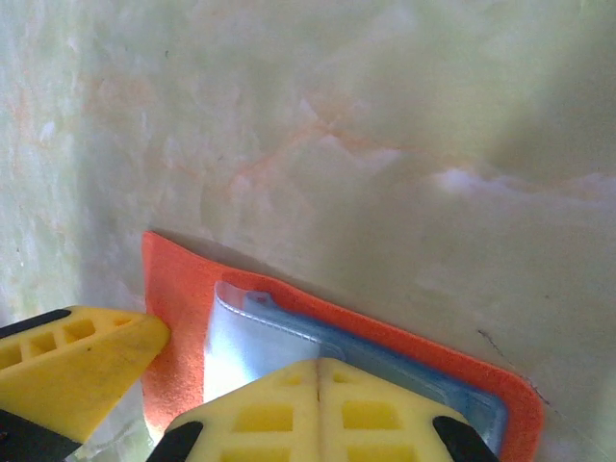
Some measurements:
Judging by depth only, is point [372, 366] nearer to the viewer than point [240, 182]?
(1) No (2) Yes
Answer:
(2)
dist point [554, 155] to point [346, 273]?
(1) 52 mm (2) 31 mm
Answer:
(1)
Camera-to-point [269, 14] range?
(1) 97 mm (2) 45 mm (3) 21 mm
Answer:
(1)
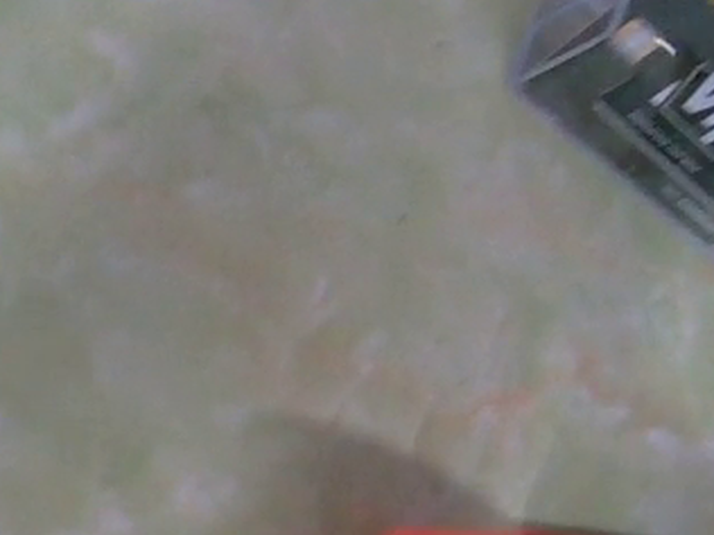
Judging by depth only, is point [656, 134] nearer to the viewer than point [392, 445]?
(1) No (2) Yes
Answer:
(1)
dist point [629, 127] to point [392, 445]?
(1) 68 mm (2) 109 mm
Answer:
(2)
Camera-to-point [629, 127] range?
(1) 439 mm (2) 143 mm (3) 251 mm
Answer:
(3)
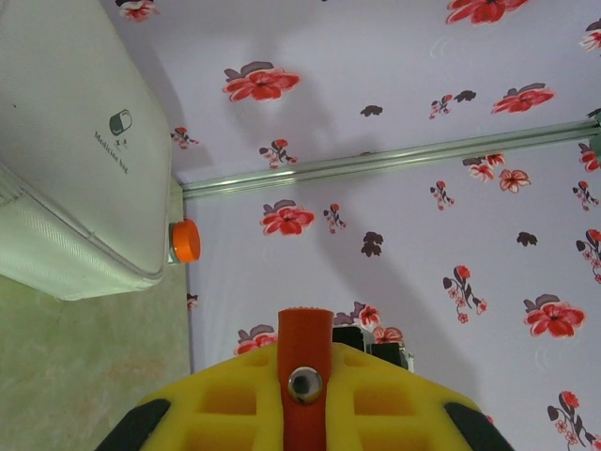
Judging by depth only, is point [524, 147] nearer to the viewer than point [418, 384]?
(1) Yes (2) No
Answer:
(2)
dist point [382, 255] to point [234, 49]?
(1) 493 mm (2) 844 mm (3) 1445 mm (4) 2474 mm
Answer:
(1)
Camera-to-point [382, 255] range?
(1) 170 mm (2) 787 mm (3) 365 mm
Answer:
(2)
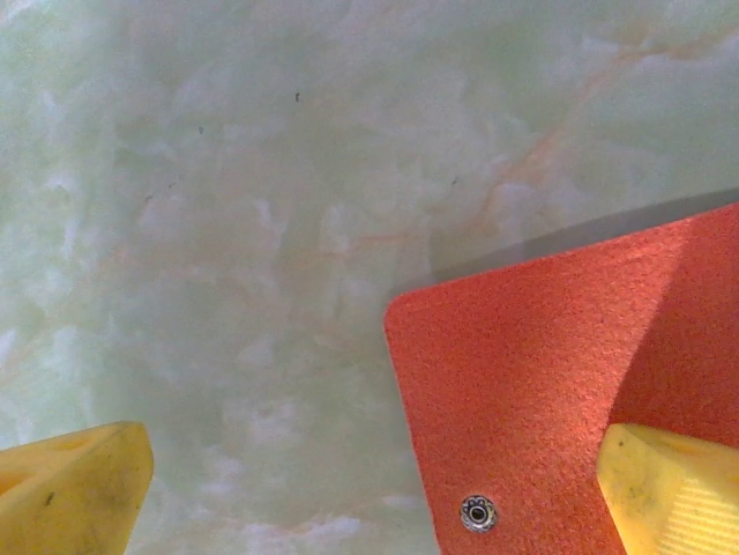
Judging by depth only, is point [148, 236] nearer to the viewer than point [658, 394]?
(1) No (2) Yes
Answer:
(1)
dist point [361, 360] to point [667, 83]?
(1) 42 mm (2) 86 mm (3) 177 mm
Answer:
(2)
Camera-to-point [484, 448] range?
(1) 13 mm (2) 26 mm (3) 100 mm (4) 51 mm
Answer:
(3)
